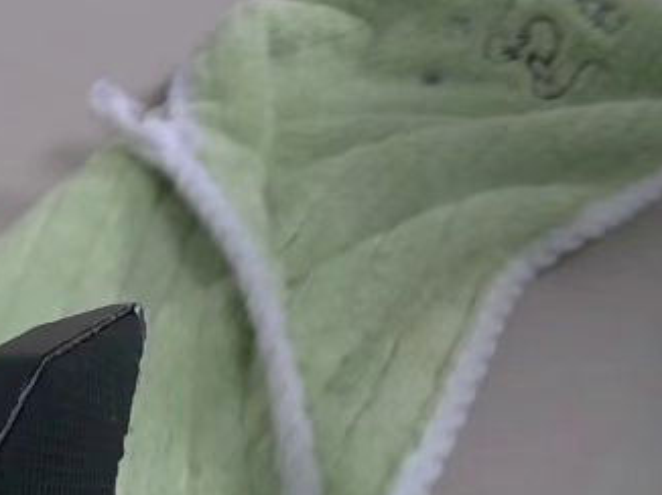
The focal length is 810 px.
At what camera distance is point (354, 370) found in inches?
7.21

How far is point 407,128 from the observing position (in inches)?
10.13

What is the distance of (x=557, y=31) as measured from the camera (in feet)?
0.92

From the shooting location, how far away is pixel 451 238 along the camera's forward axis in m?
0.22

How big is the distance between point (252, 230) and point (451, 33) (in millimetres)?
124

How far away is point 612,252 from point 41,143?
0.18 m

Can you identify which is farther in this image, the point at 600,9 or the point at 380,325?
the point at 600,9

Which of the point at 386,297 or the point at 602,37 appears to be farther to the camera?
the point at 602,37

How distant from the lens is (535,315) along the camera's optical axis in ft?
0.69

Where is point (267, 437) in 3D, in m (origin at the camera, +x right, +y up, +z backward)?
(-0.013, -0.039, -0.165)

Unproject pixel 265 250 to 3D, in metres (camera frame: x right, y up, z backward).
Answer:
(-0.017, -0.001, -0.206)

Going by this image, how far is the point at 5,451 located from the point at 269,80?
0.20 meters

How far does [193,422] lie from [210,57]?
0.13 meters

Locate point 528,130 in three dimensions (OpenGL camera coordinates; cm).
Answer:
(6.4, 3.8, -25.9)

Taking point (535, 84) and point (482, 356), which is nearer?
point (482, 356)

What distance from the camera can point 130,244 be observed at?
0.668ft

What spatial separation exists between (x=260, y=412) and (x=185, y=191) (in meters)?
0.07

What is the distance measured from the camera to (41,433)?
72 millimetres

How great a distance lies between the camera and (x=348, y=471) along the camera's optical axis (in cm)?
16.2

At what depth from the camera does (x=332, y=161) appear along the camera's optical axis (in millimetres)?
241

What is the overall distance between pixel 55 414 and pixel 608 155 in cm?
22.3
